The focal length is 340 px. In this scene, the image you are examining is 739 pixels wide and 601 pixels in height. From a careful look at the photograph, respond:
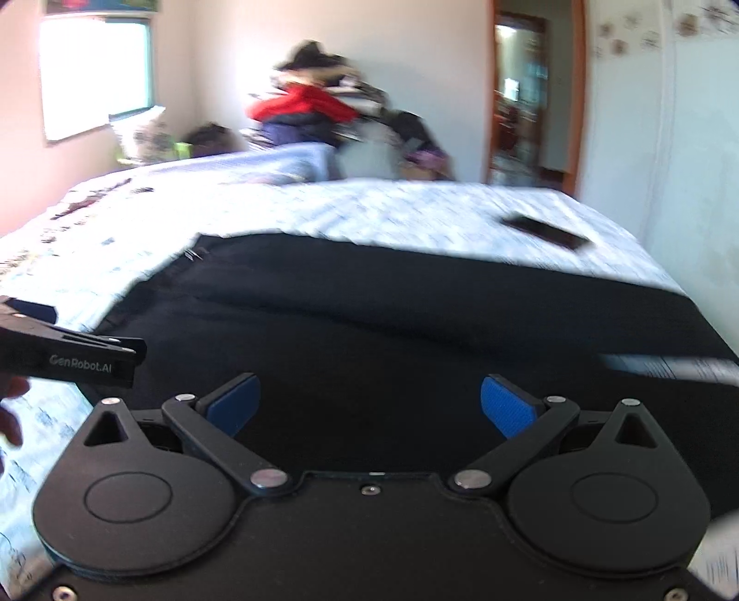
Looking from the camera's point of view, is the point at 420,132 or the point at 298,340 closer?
the point at 298,340

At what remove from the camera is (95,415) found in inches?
2.51

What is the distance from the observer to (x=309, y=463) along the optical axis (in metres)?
0.193

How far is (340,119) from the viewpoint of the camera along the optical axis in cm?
204.1

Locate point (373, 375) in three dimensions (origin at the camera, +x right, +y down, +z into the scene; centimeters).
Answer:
(0.0, 5.7, 25.9)

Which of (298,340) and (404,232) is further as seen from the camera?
(404,232)

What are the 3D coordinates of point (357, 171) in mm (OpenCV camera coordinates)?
(-105, -828, 2105)

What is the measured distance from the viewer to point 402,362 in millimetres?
270

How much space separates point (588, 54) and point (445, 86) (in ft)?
4.357

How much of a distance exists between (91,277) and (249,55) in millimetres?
2859

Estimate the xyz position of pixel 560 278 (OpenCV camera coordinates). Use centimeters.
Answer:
(22.4, -2.7, 36.9)

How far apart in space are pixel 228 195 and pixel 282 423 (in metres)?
0.715

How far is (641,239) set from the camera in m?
0.813

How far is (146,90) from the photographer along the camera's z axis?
2.006 metres

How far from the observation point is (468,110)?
2.284 meters

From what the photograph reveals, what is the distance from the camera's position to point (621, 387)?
0.718 feet

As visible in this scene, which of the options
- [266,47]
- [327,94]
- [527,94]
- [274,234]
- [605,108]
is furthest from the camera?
[527,94]

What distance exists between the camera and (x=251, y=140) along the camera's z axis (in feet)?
6.471

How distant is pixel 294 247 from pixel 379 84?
8.049 feet

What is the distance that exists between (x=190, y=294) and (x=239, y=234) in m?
0.162

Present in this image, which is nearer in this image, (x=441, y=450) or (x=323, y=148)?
(x=441, y=450)

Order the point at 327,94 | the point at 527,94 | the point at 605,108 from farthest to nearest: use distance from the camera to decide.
the point at 527,94 > the point at 327,94 > the point at 605,108

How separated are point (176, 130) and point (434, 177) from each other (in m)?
2.291
